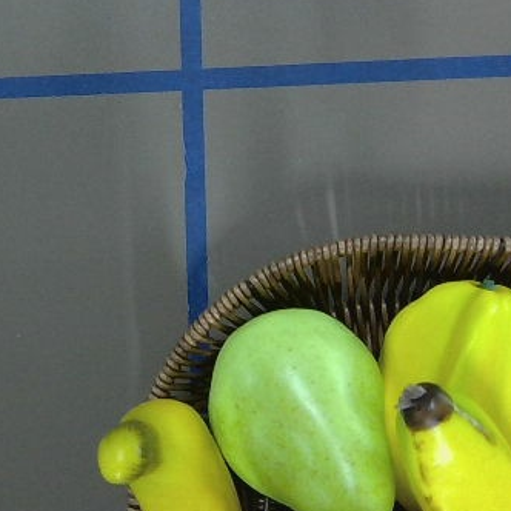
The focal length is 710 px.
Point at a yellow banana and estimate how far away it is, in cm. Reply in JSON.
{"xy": [160, 453], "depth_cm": 24.7}
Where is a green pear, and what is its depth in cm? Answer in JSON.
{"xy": [294, 399], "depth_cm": 26.6}
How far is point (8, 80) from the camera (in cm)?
34.7
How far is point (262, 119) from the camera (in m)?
0.337
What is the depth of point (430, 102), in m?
0.331
